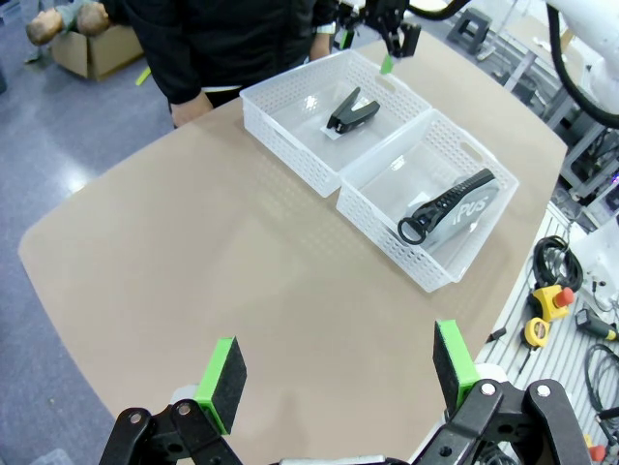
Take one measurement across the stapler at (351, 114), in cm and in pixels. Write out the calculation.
True span ≈ 5.2 cm
Edge pixels: (340, 104), (361, 123)
Span in pixels = √((361 − 340)² + (123 − 104)²) = 28 px
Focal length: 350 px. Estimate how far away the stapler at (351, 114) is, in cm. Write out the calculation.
Depth = focal length × true span ÷ span in pixels = 350 × 5.2 ÷ 28 = 65.0 cm
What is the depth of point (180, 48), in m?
0.55
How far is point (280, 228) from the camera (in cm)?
50.1
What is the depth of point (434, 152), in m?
0.65
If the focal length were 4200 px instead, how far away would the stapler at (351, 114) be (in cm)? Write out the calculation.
Depth = focal length × true span ÷ span in pixels = 4200 × 5.2 ÷ 28 = 780.0 cm
